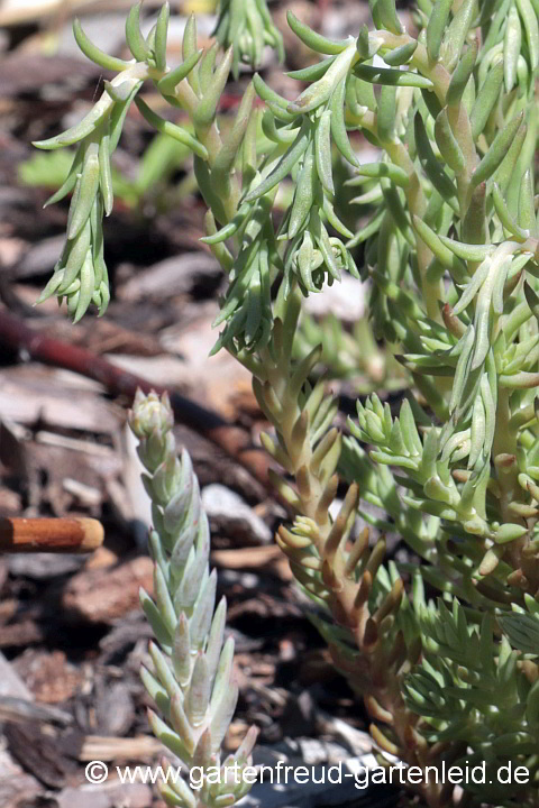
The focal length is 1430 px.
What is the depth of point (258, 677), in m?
0.35
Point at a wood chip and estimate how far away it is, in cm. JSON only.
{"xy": [108, 590], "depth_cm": 37.1}
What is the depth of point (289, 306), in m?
0.27
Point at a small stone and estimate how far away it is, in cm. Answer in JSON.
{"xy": [234, 515], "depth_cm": 39.1}
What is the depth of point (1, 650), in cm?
36.8
